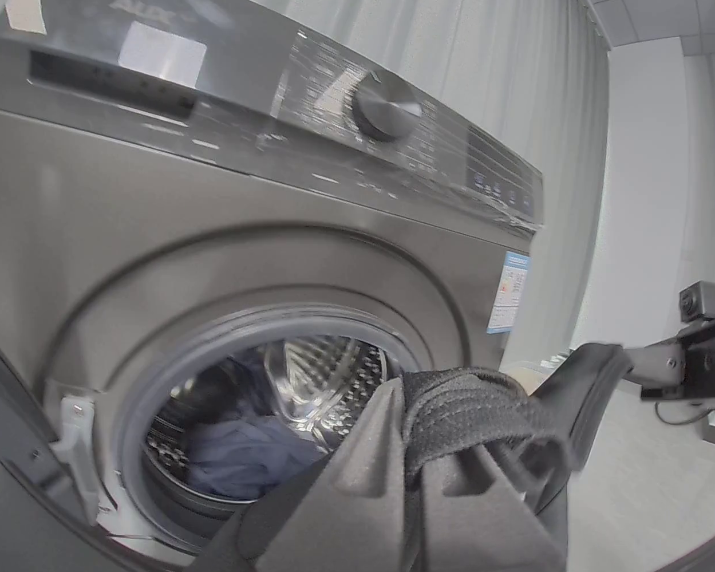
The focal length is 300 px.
In terms of depth, which comes first from the camera: the spot at (x=552, y=286) or the spot at (x=415, y=137)?
The spot at (x=415, y=137)
How far is the spot at (x=461, y=312) away from the spot at (x=346, y=378)? Answer in inches.
About 15.9 inches
Where along the depth axis is the spot at (x=275, y=363), counting from the camera? Answer in inches.
About 21.5 inches
